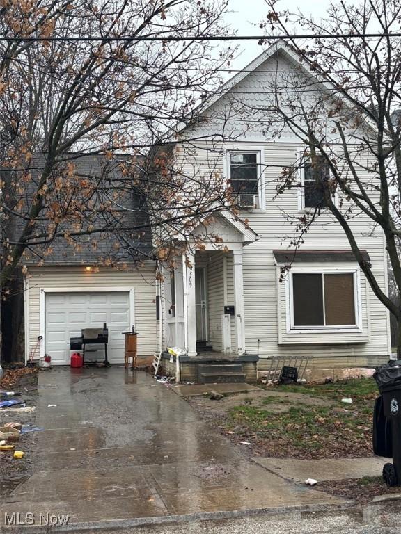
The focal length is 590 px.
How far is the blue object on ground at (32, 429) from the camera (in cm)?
928.9
